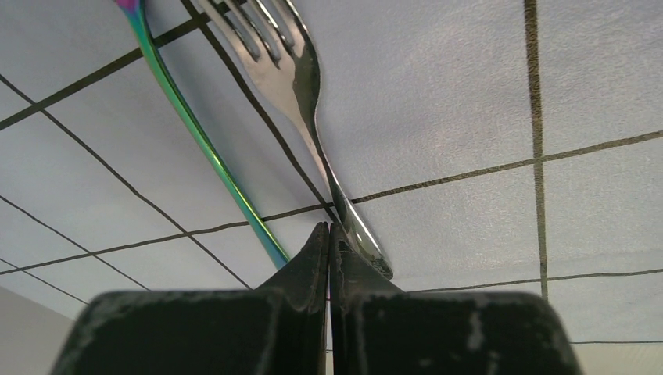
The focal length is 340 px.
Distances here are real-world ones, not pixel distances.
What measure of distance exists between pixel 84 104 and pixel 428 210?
138 mm

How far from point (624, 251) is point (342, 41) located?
14.9cm

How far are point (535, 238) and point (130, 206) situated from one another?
190 mm

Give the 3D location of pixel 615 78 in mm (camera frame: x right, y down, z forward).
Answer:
(78, -30, 91)

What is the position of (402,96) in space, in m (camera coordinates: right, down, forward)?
(0.021, -0.029, 0.104)

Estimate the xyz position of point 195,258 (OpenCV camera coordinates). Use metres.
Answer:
(-0.081, 0.041, 0.196)

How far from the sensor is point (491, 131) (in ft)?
0.356

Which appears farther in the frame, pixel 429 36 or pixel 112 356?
pixel 429 36

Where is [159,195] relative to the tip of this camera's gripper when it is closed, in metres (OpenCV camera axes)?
(-0.080, -0.015, 0.007)

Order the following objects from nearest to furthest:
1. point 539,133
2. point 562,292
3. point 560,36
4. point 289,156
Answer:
point 560,36
point 539,133
point 289,156
point 562,292

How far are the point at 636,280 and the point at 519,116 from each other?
0.119 m

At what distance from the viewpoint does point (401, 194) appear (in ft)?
0.444

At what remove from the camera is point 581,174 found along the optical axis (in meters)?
0.116

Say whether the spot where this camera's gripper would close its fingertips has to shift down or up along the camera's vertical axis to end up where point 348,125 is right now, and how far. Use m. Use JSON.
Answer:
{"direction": "up", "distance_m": 0.039}

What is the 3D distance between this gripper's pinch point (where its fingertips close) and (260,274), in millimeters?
73

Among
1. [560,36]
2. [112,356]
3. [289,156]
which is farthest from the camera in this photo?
[289,156]

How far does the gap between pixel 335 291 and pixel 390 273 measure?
0.106 meters

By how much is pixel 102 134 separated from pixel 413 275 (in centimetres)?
15.7

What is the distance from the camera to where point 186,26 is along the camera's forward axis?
3.79 inches

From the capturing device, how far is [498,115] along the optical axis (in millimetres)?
104

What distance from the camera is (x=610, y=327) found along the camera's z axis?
7.55 inches

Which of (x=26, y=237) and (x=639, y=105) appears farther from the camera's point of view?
(x=26, y=237)

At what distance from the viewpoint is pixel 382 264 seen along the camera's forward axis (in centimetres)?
16.9

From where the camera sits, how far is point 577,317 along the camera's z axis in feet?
0.619

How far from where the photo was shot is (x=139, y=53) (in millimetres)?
105

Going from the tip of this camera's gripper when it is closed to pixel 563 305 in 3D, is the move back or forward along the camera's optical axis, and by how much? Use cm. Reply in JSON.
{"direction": "forward", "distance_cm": 3.2}
